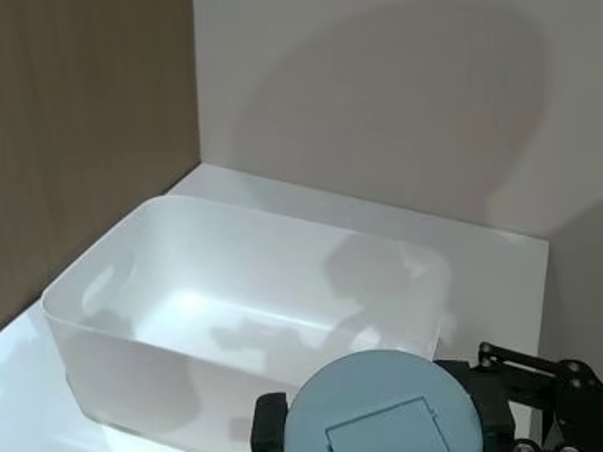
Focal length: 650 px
1. More than 35 cm between the camera and the white box seen at (89, 295)?
Yes.
2. does the spot at (53, 46) sit further than 40 cm away from the lens
Yes.
3. Estimate the camera's range to the spot at (105, 56).
69.3 cm.
4. Estimate depth: the spot at (13, 221).
63.1 cm.
5. Work out how far the spot at (105, 56) is from the white box seen at (89, 295).
26.8 cm.
6. Give me the range from the camera to the spot at (50, 150).
65.3 cm.
7. Estimate how far from the lens the spot at (82, 152) is.
69.8 cm.
